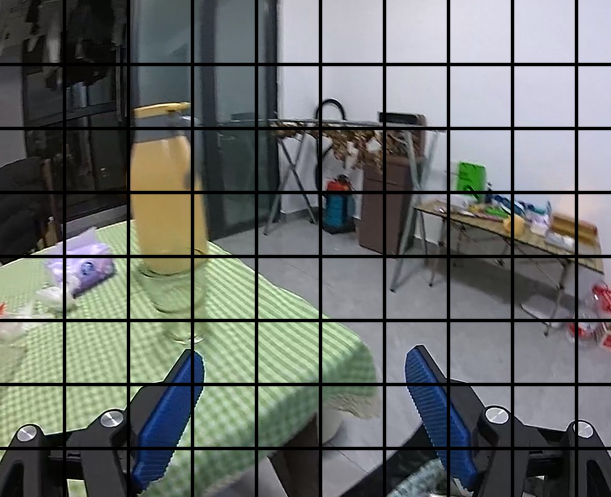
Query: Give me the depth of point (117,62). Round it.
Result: about 2.5m
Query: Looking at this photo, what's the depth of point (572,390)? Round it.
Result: about 1.0m
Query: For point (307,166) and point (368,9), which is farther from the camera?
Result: point (307,166)
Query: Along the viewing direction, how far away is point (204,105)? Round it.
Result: about 2.2m
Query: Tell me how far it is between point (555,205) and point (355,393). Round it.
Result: about 1.9m
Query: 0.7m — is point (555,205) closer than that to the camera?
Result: no
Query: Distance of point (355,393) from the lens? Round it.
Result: about 0.4m
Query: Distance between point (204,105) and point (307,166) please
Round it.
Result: about 1.1m
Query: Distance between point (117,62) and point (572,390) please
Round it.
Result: about 4.2m
